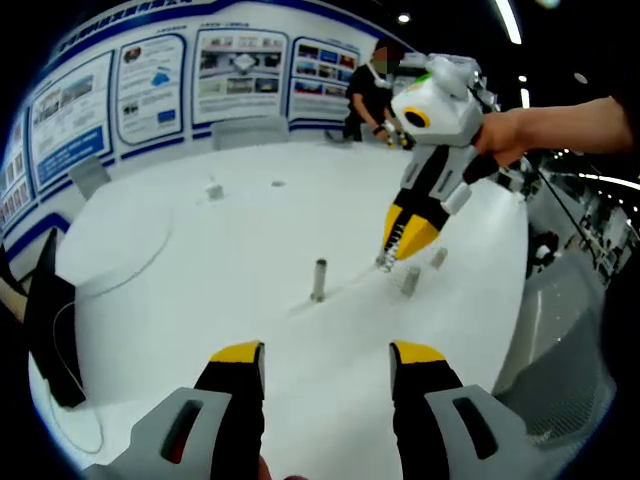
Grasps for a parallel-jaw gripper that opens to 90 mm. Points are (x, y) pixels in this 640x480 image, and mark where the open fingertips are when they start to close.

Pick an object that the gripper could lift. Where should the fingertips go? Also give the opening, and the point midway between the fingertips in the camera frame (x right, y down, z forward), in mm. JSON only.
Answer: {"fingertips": [[424, 248], [456, 262]], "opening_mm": 68, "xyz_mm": [212, 19, 342]}

